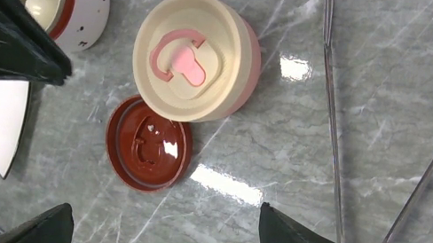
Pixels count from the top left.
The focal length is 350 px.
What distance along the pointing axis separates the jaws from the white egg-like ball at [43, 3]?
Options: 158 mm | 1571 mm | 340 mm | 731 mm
340 mm
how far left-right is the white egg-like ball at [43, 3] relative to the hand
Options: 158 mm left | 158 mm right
158 mm left
